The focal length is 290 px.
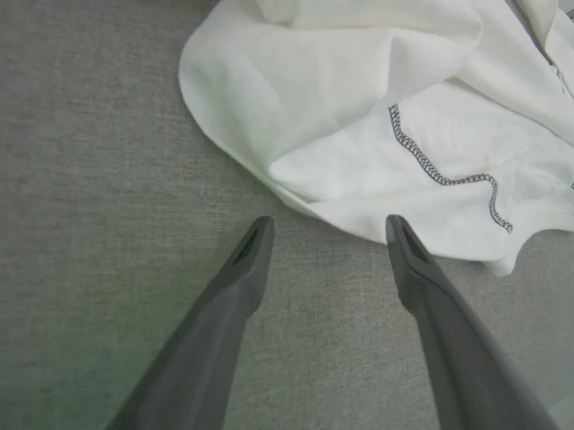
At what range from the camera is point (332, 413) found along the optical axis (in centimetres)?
12.0

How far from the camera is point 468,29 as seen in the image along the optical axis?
0.114m

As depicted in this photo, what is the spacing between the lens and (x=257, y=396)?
110mm

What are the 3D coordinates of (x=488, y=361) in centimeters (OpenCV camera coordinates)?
(4.0, 2.9, 5.4)

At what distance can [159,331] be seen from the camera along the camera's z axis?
10.0 centimetres

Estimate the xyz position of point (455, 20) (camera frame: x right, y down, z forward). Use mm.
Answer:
(69, -80, 107)

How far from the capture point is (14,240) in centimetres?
8.7

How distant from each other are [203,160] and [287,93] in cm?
3.9

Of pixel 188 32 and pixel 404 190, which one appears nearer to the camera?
pixel 188 32

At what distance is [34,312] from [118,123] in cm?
6.1

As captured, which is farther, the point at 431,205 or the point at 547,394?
the point at 547,394

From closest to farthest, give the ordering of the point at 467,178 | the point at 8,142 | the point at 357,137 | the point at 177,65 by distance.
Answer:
the point at 8,142
the point at 177,65
the point at 357,137
the point at 467,178

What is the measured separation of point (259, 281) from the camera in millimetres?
88

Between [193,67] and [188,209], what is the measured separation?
52 mm

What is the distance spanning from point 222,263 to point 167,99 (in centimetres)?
6.2

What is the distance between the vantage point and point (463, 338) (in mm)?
59

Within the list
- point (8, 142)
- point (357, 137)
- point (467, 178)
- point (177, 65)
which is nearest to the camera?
point (8, 142)

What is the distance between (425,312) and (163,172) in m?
0.092

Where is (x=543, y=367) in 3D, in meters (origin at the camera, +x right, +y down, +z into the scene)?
(0.183, 0.111, 0.188)

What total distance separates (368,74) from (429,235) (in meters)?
0.095

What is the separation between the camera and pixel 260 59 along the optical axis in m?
0.097

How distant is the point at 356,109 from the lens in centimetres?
9.0
